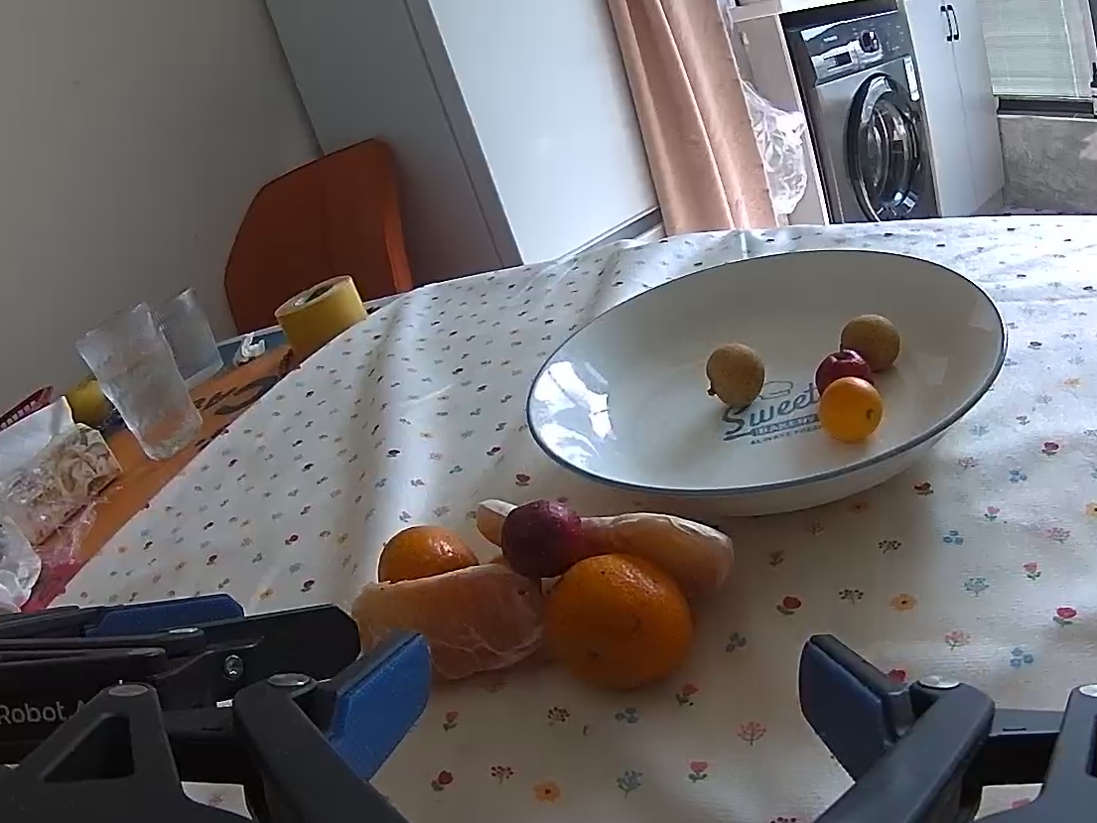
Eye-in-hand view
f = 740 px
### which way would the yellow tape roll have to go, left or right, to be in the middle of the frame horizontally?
Right

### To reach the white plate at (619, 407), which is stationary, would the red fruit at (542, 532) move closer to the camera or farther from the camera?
Farther

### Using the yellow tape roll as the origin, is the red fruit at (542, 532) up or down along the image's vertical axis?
Down

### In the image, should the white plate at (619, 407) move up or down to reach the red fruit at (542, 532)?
Down

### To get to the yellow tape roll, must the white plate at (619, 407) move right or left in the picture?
Left

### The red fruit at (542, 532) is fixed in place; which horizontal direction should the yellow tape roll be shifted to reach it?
Right

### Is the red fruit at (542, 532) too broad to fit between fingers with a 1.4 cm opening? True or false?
True

